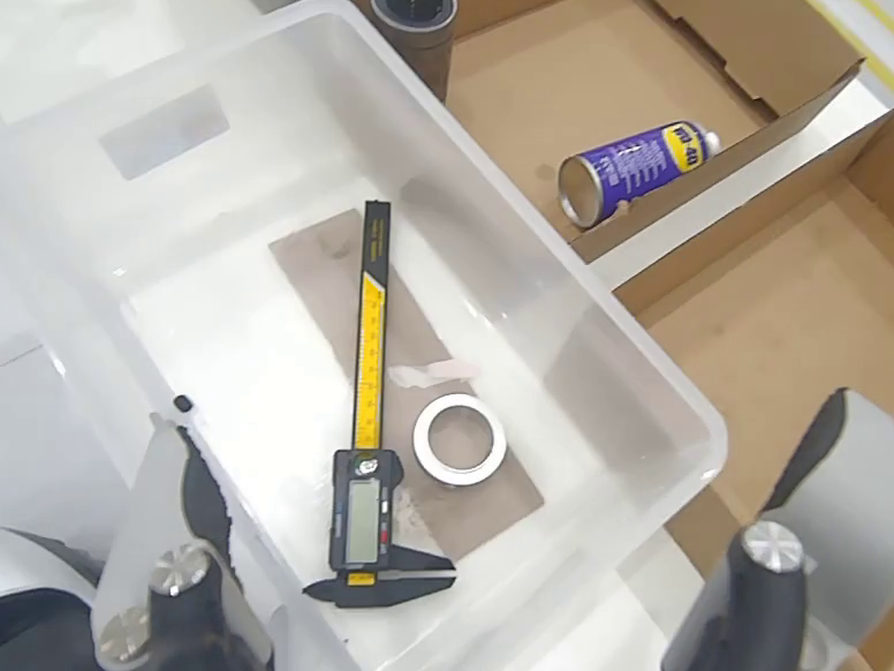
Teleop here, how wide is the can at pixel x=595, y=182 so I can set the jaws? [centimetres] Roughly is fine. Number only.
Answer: 4
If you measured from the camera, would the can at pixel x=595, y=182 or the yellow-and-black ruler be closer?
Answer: yellow-and-black ruler
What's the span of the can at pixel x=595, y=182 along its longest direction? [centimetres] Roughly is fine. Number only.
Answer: 10
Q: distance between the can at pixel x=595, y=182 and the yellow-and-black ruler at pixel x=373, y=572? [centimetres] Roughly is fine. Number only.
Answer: 25
